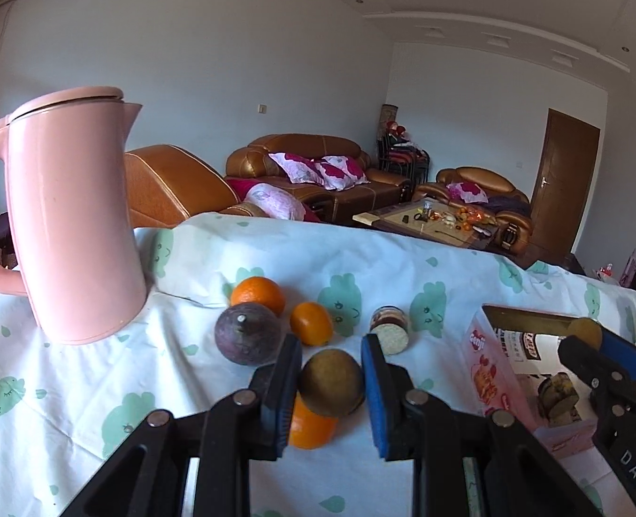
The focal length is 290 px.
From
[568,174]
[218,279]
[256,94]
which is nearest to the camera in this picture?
[218,279]

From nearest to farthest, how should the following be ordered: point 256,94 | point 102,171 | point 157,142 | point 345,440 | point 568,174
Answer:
point 345,440
point 102,171
point 157,142
point 256,94
point 568,174

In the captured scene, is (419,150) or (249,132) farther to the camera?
(419,150)

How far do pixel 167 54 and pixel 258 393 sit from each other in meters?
2.515

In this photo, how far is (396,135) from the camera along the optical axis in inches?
156.31

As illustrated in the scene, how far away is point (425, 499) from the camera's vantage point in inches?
1.51

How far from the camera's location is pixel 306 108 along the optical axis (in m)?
3.004

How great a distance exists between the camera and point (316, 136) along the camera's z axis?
9.931 ft

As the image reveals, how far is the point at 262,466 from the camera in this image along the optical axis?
133mm

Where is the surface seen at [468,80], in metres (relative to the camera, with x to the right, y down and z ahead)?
(2.250, -2.763, 3.334)

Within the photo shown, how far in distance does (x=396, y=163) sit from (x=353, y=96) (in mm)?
1154

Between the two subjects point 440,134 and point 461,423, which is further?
point 440,134

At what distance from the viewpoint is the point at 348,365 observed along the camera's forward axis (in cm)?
10.3

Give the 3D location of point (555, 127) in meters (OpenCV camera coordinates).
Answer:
(3.406, -1.966, 2.779)

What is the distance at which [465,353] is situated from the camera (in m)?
0.238

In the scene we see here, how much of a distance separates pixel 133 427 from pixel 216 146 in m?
2.593

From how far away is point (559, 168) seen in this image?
2.933m

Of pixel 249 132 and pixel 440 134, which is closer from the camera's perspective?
pixel 249 132

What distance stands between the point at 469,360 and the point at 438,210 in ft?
6.928

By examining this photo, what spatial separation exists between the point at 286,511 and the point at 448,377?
0.165m

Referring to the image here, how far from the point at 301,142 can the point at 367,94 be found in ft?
5.985

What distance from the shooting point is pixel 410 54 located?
12.110 feet

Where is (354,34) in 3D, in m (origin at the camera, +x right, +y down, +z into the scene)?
(0.463, -3.097, 3.061)
